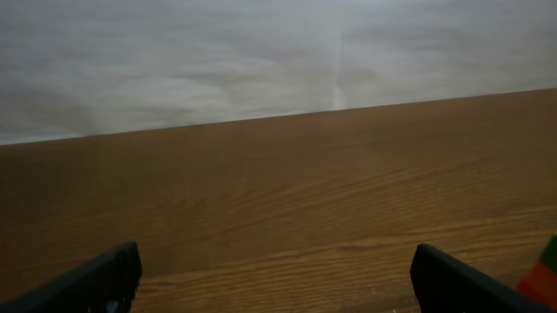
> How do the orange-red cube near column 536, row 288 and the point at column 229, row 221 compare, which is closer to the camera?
The orange-red cube near column 536, row 288.
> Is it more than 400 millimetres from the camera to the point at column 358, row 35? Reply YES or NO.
YES.
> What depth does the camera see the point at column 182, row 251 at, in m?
0.318 metres.
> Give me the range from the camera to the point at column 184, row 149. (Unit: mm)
532 millimetres.
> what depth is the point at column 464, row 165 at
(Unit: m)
0.450 metres.
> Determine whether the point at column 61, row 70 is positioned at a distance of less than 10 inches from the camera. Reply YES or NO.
NO.
